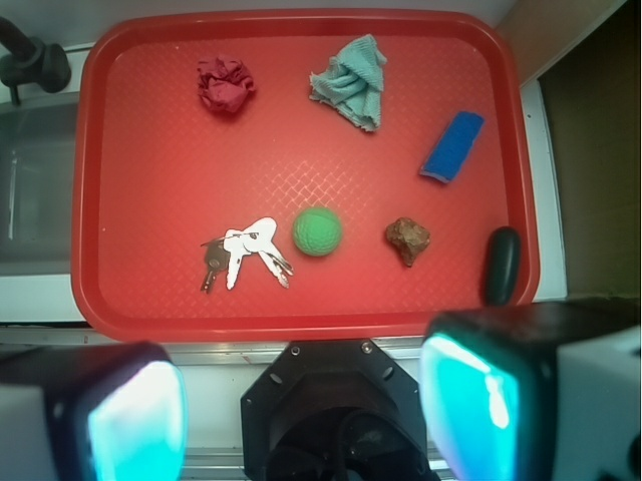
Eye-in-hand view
Prompt: Checking: how far is the rock at <408, 239> from pixel <445, 278>, in cm?
Response: 5.2 cm

Prompt: So how far away from us is the ball at <318, 230> in this picture, in cm?
Response: 25.8 cm

Prompt: Estimate the camera's range to the rock at <408, 239>. [cm]
Response: 27.5 cm

